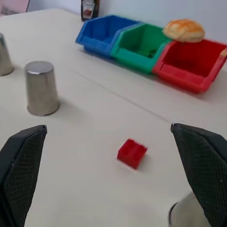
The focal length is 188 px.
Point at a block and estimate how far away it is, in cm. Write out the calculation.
Position in the image: (132, 153)
Edge pixels: (121, 147), (142, 159)
Span in the image = sqrt((142 - 121)^2 + (159 - 147)^2) = 24 px
True span: about 3.1 cm
Distance from the camera = focal length * true span / span in the image = 188 * 3.1 / 24 = 24.3 cm
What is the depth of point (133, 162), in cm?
24.8
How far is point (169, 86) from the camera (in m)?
0.418
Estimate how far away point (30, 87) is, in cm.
29.5
